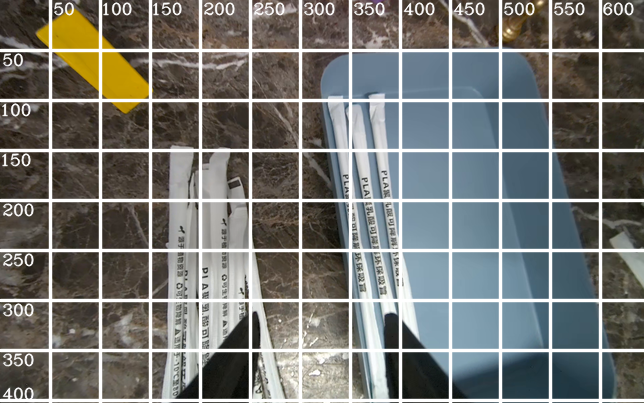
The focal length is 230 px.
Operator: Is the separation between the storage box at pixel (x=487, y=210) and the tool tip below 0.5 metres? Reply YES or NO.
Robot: YES.
